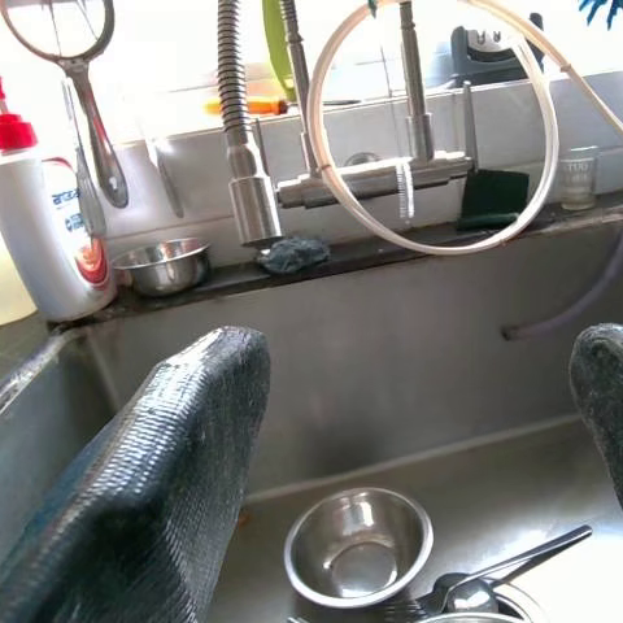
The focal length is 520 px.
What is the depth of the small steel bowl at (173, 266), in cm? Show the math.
Physical size: about 6.4 cm
Edge pixels: (130, 277), (206, 258)
Apparent size = sqrt((206 - 130)^2 + (277 - 258)^2) = 78 px
Depth = focal length * physical size / apparent size = 520 * 6.4 / 78 = 42.7 cm
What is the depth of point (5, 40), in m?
0.409
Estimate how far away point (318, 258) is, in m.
0.468
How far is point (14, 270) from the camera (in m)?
0.423
